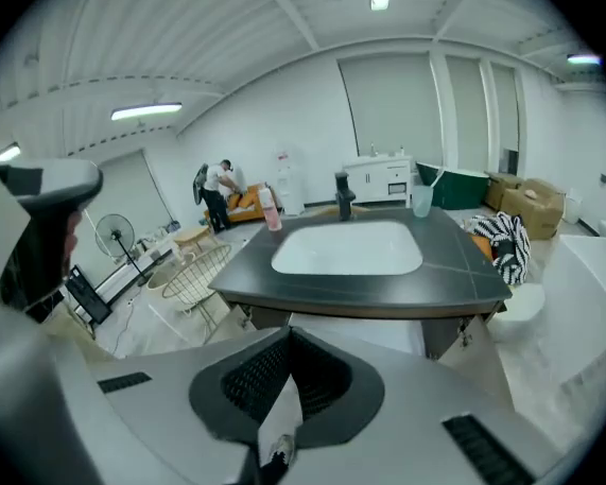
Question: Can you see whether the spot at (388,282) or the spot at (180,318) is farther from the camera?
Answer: The spot at (180,318)

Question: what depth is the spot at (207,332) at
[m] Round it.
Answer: 1.1m

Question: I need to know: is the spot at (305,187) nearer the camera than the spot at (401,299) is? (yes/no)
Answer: No

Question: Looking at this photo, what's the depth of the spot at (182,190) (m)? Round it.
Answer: 3.3m

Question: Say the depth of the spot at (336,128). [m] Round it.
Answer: 2.3m

